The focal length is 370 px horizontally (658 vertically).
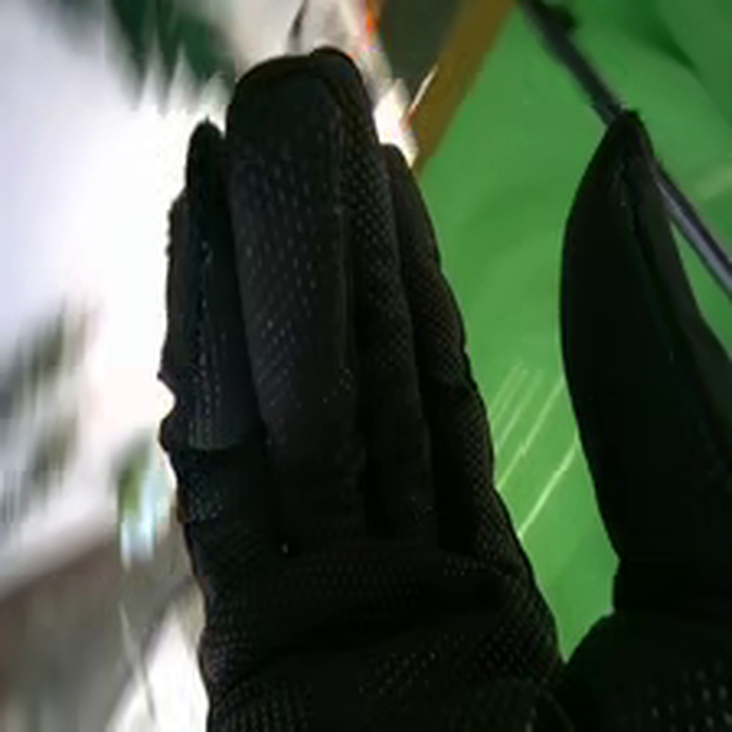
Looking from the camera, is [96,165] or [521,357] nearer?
[96,165]

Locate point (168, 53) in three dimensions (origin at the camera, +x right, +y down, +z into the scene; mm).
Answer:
(-91, -79, 166)

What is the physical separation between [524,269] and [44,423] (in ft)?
4.148

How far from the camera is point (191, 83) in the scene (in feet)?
0.590

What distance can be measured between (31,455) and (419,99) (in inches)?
13.95

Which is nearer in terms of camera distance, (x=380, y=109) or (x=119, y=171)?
(x=119, y=171)

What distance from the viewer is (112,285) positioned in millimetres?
200

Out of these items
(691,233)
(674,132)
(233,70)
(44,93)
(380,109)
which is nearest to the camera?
(44,93)

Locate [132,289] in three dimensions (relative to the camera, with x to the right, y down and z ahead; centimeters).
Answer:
(-13.6, -2.4, 21.0)

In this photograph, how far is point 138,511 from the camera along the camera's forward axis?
0.865ft

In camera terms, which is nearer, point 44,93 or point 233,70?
point 44,93

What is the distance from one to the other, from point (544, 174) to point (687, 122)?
1.315 ft

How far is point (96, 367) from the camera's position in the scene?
0.216m

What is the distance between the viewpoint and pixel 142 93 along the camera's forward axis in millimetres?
165

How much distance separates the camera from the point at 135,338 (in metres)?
0.229

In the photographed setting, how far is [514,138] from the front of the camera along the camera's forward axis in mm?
1233

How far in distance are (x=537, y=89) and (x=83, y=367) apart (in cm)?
132.9

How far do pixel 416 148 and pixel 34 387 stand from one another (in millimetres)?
366

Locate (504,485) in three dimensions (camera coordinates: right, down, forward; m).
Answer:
(0.469, 0.237, 1.278)

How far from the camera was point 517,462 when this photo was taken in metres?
1.263

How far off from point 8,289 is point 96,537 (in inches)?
6.96

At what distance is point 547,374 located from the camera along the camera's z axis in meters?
1.228

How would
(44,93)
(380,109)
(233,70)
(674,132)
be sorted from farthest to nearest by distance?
(674,132)
(380,109)
(233,70)
(44,93)
